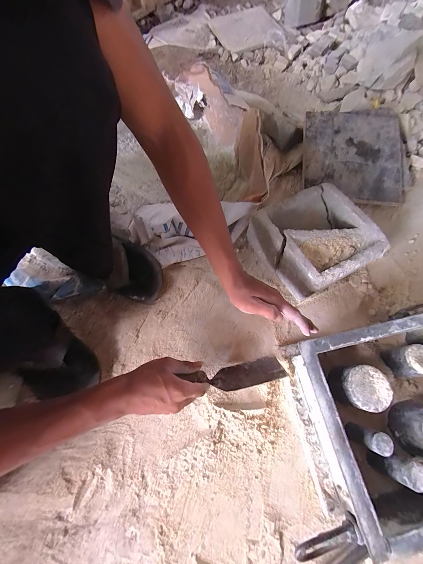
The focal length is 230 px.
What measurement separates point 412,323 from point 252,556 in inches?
16.66

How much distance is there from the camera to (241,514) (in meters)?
0.374

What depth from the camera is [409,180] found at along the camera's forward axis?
0.600 m

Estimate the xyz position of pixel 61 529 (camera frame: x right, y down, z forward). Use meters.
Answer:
(-0.231, 0.379, 0.375)

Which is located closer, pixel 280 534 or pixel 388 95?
pixel 280 534

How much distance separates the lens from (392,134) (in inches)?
23.76

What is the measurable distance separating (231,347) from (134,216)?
0.350m

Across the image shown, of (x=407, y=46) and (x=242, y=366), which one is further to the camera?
(x=407, y=46)

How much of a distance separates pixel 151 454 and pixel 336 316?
16.92 inches

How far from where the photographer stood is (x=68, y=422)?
0.962 feet

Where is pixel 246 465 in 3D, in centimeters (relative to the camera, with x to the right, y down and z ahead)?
(5.9, 30.7, 39.6)

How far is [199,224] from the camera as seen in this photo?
34.5 cm

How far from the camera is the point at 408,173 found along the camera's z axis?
598 millimetres

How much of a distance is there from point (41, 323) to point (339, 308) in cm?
55.9

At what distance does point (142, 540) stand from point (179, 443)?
5.14 inches

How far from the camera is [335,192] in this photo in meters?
0.483

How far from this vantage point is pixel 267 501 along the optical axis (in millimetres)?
377

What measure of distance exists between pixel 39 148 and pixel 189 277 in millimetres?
336

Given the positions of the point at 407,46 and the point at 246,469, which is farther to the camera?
the point at 407,46

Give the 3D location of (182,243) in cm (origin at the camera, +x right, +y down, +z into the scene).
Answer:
(-6.4, -8.9, 51.7)

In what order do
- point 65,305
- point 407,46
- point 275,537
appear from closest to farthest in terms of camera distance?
point 275,537
point 65,305
point 407,46

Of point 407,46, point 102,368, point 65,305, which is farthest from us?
point 407,46

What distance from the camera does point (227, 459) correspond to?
1.314 ft
